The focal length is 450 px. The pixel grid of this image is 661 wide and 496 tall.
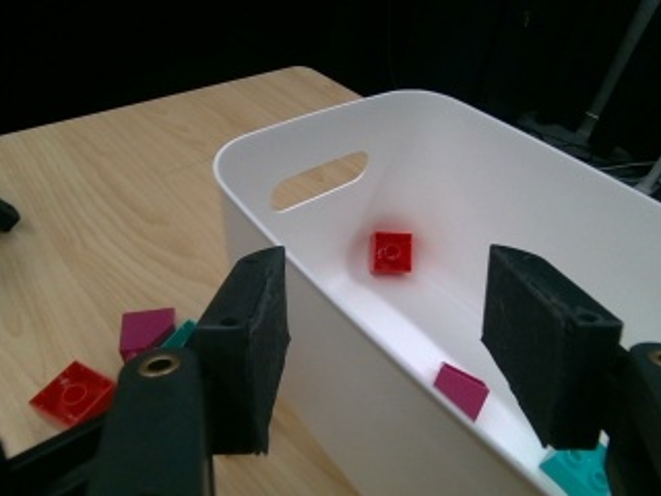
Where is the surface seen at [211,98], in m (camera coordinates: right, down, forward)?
(-0.151, -0.191, 0.580)

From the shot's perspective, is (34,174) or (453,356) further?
(34,174)

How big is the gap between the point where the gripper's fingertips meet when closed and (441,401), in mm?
53

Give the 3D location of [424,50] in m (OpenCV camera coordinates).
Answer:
(0.321, -0.673, 1.515)

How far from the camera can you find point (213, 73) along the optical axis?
3.920 feet

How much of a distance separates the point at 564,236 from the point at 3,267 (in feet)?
1.328

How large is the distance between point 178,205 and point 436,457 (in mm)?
340

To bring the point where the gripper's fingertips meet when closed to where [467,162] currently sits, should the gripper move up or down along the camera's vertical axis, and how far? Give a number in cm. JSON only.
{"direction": "up", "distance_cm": 6.6}

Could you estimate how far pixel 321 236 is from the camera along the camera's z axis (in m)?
0.331

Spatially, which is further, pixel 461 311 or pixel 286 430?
pixel 461 311

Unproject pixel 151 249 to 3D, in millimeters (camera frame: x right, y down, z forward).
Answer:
(-148, 1, 379)

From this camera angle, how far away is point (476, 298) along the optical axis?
1.145 feet

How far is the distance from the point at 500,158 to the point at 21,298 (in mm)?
350

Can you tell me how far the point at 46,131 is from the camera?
19.30 inches

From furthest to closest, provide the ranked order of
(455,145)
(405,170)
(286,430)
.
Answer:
(405,170) → (455,145) → (286,430)

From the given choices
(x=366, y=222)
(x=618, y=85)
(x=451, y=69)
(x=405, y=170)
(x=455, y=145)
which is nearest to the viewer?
(x=455, y=145)

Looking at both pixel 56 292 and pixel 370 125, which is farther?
pixel 56 292

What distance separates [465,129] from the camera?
0.978ft

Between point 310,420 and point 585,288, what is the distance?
0.617 feet

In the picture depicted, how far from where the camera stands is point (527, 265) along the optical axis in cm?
8.6

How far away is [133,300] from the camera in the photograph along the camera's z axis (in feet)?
1.113

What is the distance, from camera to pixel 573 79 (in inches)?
78.54

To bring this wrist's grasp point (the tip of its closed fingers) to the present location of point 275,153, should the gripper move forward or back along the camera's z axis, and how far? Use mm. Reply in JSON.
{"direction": "forward", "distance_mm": 147}

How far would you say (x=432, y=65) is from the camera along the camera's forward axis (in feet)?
5.043

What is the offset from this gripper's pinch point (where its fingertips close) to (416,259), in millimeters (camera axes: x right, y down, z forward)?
(58, 3, 262)

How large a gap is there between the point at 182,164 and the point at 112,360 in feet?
0.765

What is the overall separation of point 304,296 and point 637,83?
2101mm
